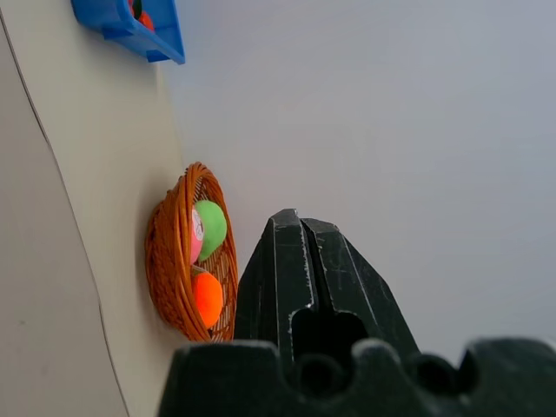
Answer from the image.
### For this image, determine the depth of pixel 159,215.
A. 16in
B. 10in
A

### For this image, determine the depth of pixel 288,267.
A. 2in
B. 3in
B

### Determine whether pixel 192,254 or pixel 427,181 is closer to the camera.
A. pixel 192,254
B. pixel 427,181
A

